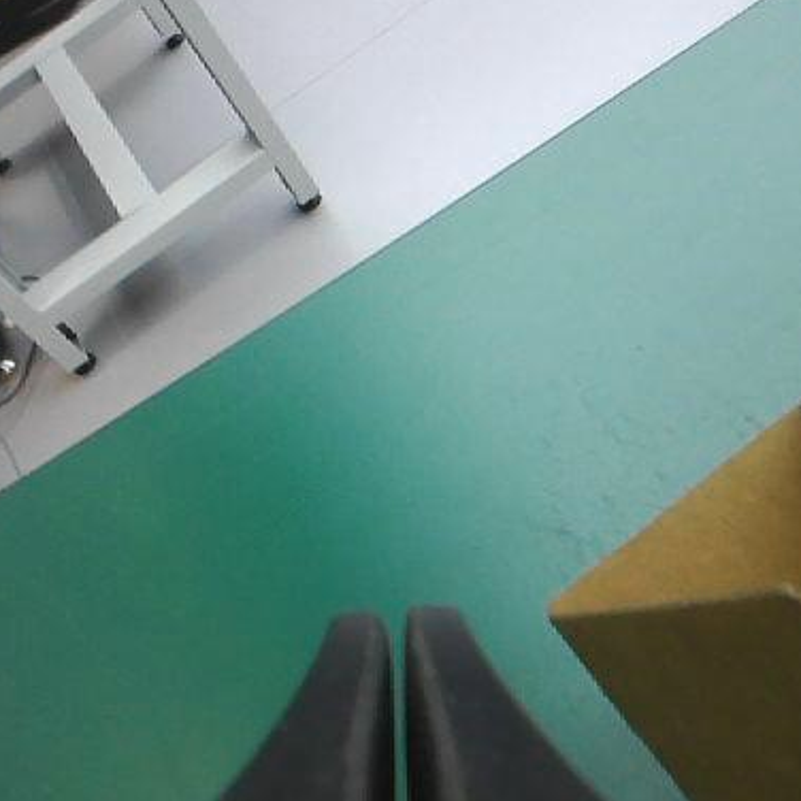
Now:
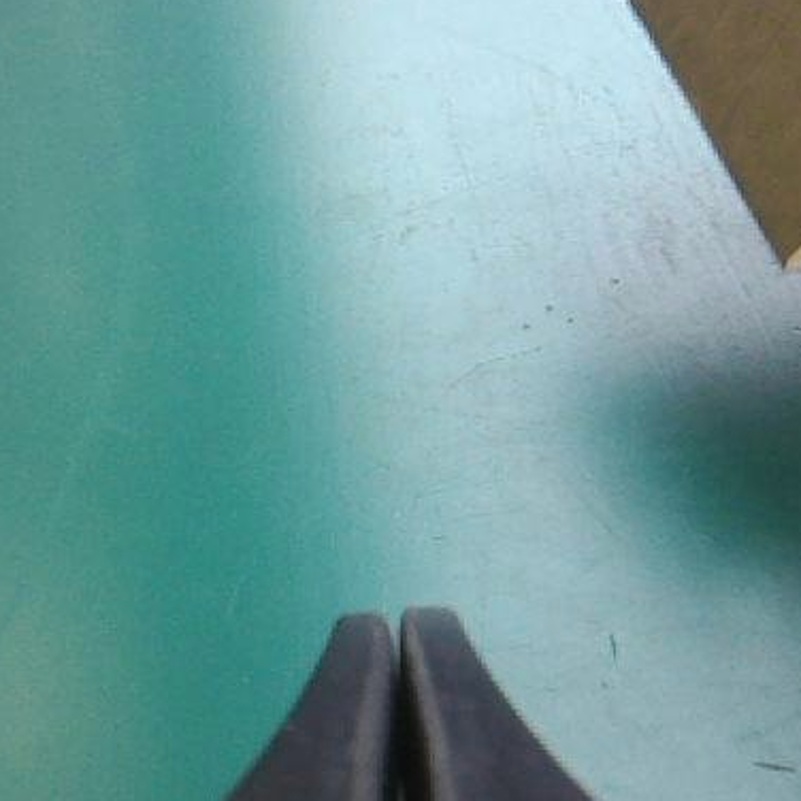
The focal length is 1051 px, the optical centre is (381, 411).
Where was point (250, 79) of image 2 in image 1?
hidden
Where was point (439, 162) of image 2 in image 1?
out of view
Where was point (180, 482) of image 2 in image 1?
out of view
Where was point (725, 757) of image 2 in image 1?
out of view
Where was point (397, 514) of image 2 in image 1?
out of view
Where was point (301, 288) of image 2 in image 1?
out of view
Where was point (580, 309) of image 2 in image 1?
out of view
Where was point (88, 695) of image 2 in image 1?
out of view
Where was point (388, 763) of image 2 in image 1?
on the gripper
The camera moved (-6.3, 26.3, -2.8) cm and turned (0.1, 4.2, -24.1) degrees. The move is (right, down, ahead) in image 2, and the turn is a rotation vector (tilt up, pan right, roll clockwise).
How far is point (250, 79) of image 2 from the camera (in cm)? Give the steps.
In image 1: hidden, so can't triangulate
Estimated depth ≈ 48.8 cm
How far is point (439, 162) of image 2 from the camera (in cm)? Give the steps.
In image 1: out of view, so can't triangulate
Estimated depth ≈ 43.2 cm
